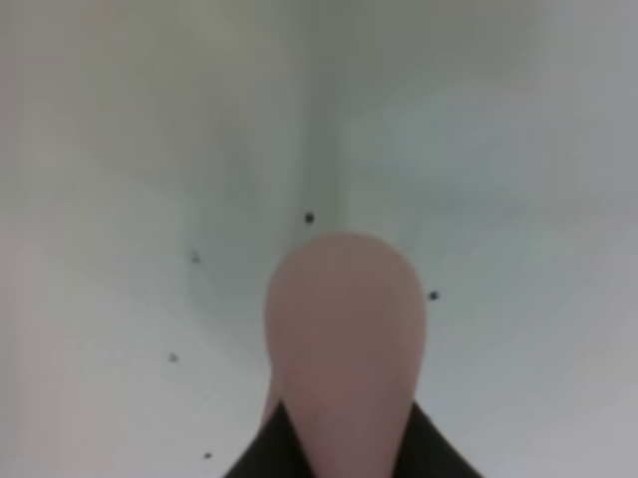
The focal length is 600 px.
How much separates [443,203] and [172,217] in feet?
0.227

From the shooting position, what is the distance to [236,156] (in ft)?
0.492

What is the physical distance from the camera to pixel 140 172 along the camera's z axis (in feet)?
0.496

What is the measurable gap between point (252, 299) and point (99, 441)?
0.062 meters

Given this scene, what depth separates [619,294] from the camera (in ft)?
0.530

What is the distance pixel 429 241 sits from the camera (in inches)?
6.17

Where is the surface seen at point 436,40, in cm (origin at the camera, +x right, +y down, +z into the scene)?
(2.8, -4.8, 14.3)

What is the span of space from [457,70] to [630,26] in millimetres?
42

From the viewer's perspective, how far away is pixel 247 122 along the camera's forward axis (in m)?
0.148

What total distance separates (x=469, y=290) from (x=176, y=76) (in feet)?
0.302

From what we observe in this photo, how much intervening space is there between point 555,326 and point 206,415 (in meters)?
0.099

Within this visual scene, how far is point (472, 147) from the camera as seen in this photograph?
15.0 centimetres

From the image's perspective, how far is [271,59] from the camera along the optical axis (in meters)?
0.144

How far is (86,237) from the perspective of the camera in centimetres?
15.6

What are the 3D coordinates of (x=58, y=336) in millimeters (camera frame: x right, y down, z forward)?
(-70, 25, 163)

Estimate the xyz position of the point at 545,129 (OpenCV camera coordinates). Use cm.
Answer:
(5.6, -2.8, 14.9)

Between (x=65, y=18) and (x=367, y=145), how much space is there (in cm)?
7.7

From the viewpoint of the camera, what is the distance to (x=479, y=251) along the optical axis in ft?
0.517
